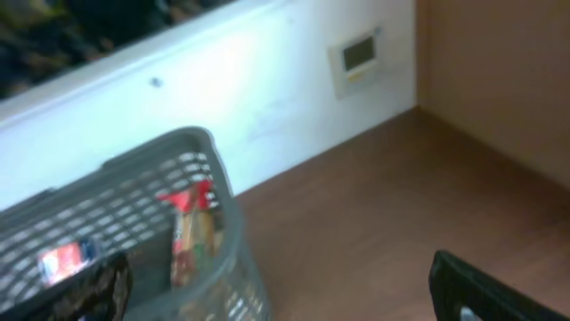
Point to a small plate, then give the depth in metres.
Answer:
(358, 54), 0.638 metres

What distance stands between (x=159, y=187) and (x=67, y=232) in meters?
0.168

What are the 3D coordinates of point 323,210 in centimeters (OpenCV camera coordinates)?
(8.9, 11.1, 62.5)

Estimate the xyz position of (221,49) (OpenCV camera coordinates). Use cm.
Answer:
(-11.3, -20.3, 53.3)

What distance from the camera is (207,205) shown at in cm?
50.5

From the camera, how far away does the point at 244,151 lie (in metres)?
0.675

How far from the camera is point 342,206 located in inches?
24.34

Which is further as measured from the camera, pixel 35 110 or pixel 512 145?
pixel 512 145

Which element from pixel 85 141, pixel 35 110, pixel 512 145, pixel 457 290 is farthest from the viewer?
pixel 512 145

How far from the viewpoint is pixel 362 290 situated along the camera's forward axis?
1.584 ft

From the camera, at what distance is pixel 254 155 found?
693mm

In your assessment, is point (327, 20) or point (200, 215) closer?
point (200, 215)

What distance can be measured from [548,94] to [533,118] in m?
0.053

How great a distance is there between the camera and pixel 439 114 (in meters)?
0.733

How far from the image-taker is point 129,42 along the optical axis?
507mm

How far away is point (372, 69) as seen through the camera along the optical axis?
2.215 ft

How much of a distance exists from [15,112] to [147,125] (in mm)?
199

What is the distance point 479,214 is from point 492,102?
0.231m
